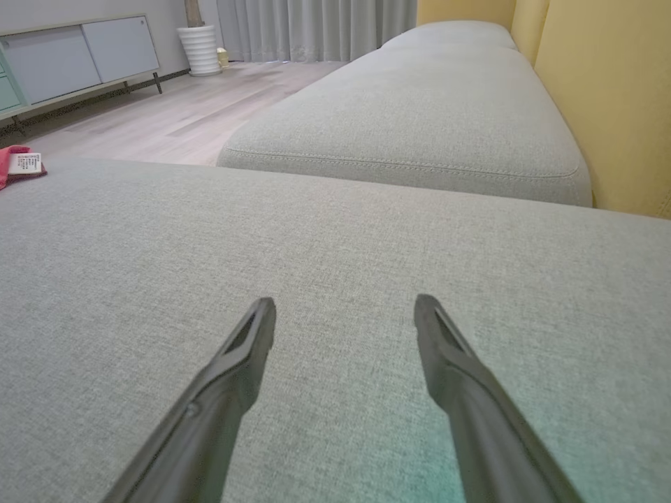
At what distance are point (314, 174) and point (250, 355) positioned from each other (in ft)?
1.459

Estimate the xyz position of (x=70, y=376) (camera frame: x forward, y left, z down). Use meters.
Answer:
(0.149, 0.120, 0.056)

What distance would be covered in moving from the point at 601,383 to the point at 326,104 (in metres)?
0.577

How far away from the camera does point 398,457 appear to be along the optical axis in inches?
4.47

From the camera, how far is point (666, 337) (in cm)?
15.1

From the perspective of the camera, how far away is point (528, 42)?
1.305m

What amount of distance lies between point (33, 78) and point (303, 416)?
99.57 inches

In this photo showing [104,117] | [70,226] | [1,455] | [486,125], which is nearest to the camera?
[1,455]

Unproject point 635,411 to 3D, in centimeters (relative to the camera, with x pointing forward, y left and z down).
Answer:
(12.2, -11.5, 6.1)

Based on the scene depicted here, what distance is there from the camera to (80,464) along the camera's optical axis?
0.118m

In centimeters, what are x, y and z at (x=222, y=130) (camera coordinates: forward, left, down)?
(180.0, 57.3, -61.2)

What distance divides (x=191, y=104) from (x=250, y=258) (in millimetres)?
2475

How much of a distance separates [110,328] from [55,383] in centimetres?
3.4

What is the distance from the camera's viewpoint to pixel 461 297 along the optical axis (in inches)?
6.92

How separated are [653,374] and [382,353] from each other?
0.114 meters

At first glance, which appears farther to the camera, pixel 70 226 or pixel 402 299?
pixel 70 226

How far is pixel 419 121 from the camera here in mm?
518

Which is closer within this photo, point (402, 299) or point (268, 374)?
point (268, 374)

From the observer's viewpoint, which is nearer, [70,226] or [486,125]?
[70,226]

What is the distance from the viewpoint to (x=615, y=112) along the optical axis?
0.467 m

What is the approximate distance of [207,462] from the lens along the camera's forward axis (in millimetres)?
60

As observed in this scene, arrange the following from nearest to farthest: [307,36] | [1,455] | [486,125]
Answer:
1. [1,455]
2. [486,125]
3. [307,36]

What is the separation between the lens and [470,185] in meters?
0.445
